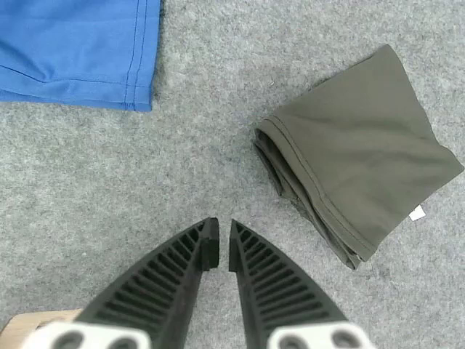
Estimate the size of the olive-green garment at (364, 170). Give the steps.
Actual size ≈ 14.8 cm
Opposite edges: (315, 87), (397, 225)
Apparent size = √((397 − 315)² + (225 − 87)²) = 161 px
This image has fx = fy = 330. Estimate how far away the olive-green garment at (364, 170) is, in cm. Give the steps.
Depth = focal length × actual size / apparent size = 330 × 14.8 / 161 = 30.3 cm
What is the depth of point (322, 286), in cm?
31.7
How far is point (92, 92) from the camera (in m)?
0.257
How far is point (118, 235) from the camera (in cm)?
26.2
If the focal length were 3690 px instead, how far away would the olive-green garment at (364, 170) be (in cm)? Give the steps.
Depth = focal length × actual size / apparent size = 3690 × 14.8 / 161 = 339.2 cm
